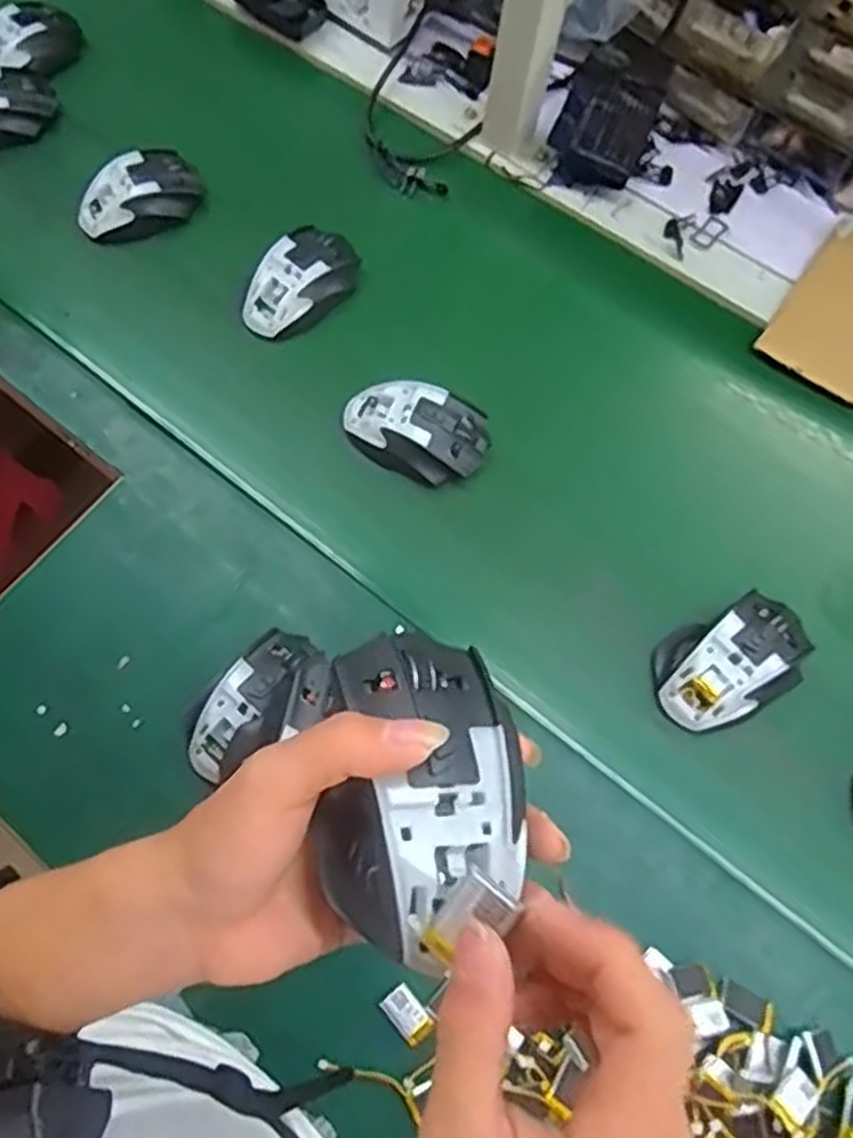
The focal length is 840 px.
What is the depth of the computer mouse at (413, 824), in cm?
29.2
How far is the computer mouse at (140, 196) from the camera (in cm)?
78.2
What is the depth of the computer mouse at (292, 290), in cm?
73.3
